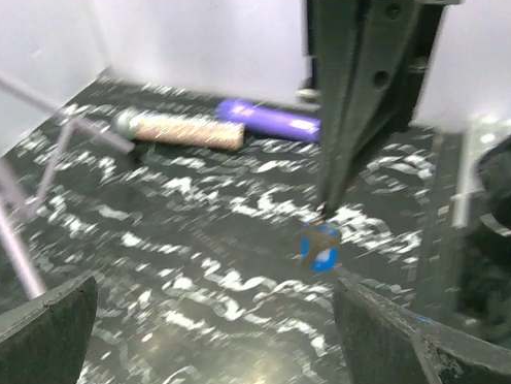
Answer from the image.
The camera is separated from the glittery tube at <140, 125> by 68.5 centimeters.
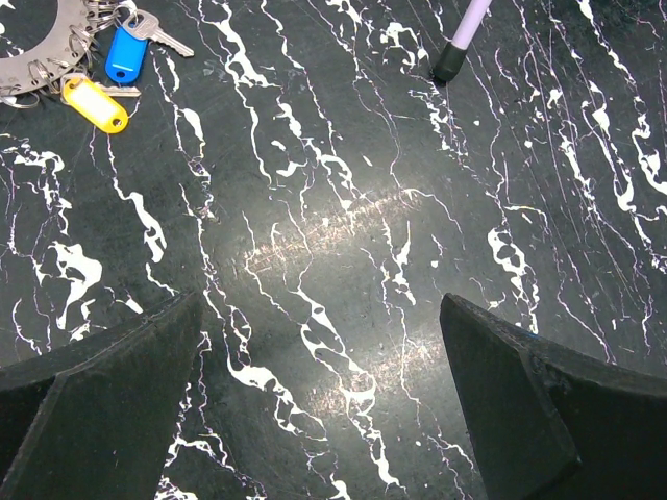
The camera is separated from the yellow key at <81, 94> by 28.5 centimeters.
